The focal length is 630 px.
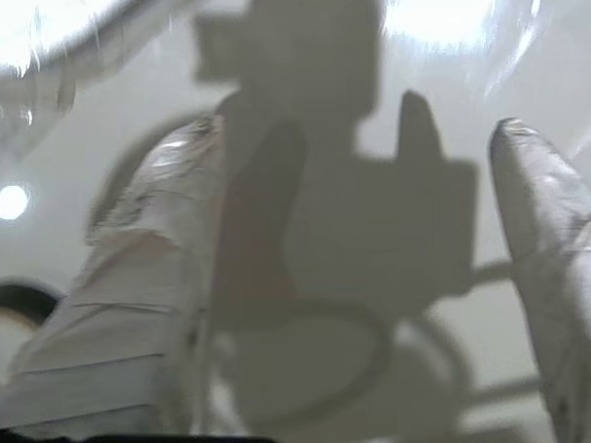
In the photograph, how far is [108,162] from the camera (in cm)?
23.3

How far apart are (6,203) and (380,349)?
0.153 metres

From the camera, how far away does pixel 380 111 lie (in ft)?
0.701

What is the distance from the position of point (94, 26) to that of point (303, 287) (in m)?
0.119

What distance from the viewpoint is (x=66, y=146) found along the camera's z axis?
0.767ft

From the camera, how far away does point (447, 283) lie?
0.227 meters

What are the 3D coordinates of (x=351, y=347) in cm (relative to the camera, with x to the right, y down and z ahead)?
(2.2, 4.7, 24.0)

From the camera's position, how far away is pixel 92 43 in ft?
0.726

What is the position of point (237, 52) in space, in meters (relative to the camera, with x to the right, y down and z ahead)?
(-0.020, -0.059, 0.214)

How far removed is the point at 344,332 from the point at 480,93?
0.328ft

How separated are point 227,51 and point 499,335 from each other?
5.58 inches

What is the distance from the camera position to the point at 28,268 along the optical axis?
25.0 cm

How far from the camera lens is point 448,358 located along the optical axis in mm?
237

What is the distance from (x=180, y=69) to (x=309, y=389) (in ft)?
0.426

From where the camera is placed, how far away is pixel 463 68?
20.5 cm

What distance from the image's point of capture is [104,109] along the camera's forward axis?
0.227 meters

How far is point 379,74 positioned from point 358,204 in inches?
1.82

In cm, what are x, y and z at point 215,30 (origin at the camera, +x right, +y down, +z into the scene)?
(-2.7, -6.6, 21.3)
